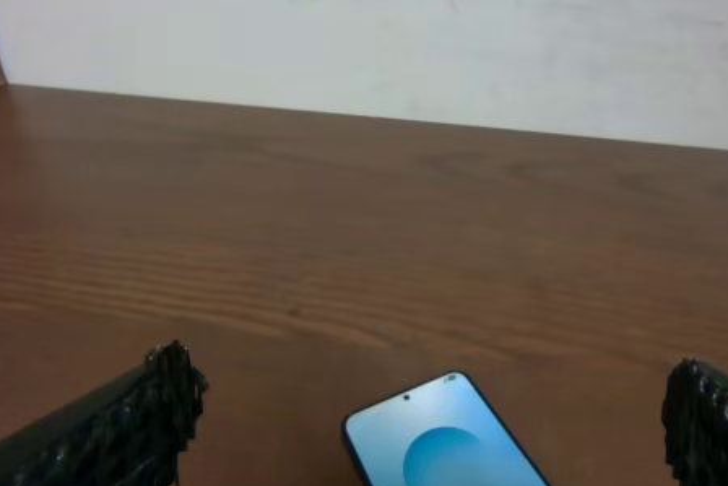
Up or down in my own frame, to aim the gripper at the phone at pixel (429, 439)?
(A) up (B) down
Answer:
B
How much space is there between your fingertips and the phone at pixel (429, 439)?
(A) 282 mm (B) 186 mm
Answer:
B
